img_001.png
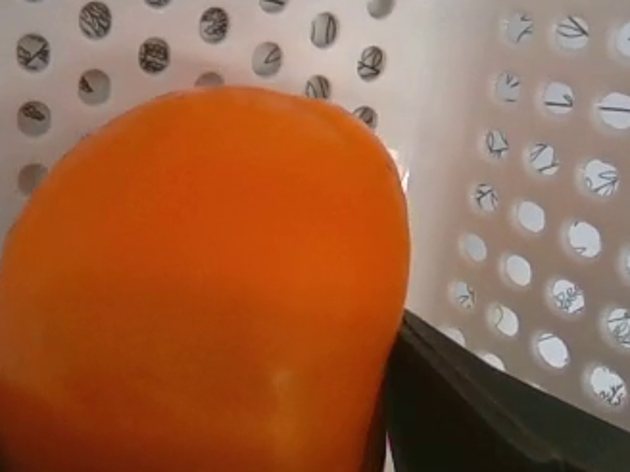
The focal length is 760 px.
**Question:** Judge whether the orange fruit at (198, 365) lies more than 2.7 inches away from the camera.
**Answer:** Yes

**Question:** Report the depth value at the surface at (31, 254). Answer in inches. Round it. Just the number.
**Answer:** 4

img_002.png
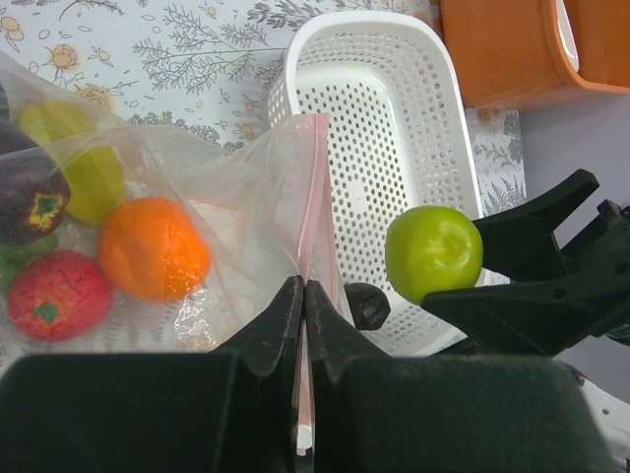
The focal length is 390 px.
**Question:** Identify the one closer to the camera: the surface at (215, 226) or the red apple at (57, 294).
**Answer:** red apple at (57, 294)

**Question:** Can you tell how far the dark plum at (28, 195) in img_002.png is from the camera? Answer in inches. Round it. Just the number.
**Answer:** 10

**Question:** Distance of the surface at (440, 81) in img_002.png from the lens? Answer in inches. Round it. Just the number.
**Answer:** 18

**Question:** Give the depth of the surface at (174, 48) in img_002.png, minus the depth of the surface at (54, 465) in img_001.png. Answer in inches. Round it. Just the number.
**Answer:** 10

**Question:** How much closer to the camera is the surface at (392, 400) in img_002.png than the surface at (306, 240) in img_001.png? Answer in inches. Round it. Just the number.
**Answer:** 3

